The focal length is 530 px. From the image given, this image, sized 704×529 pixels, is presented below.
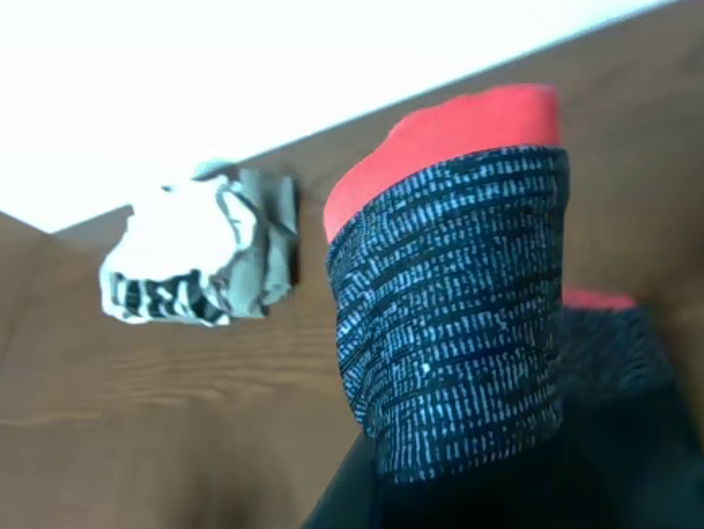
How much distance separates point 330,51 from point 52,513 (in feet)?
2.198

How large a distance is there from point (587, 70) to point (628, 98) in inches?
2.42

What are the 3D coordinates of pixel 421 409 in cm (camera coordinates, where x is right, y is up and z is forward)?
(1.0, -2.1, 7.6)

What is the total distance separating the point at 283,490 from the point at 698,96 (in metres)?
0.541

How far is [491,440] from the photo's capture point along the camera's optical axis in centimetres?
7.2

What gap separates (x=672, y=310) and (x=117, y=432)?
65.3 cm

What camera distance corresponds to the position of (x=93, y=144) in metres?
0.795

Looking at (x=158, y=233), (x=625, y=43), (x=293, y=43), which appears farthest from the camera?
(x=158, y=233)

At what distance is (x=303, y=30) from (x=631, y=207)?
1.276 ft

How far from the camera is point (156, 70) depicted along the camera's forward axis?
2.161ft

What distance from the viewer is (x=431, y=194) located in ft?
0.271

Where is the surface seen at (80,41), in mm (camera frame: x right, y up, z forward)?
(-305, 252, 632)

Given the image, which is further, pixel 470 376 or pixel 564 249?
pixel 564 249

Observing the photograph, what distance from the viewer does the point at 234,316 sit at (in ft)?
2.185

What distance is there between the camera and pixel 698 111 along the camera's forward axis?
0.445m

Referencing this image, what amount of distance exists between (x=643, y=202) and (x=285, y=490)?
431mm

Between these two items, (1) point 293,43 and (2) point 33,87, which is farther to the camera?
(2) point 33,87

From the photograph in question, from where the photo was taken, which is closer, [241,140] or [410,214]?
[410,214]

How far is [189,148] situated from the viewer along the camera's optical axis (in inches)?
30.99

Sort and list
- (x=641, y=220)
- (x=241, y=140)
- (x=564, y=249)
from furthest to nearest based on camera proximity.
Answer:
(x=241, y=140) > (x=564, y=249) > (x=641, y=220)

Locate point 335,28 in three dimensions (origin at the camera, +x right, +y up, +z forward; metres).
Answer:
(-0.016, 0.257, 0.580)

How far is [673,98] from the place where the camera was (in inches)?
18.19

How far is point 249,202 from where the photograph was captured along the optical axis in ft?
2.102
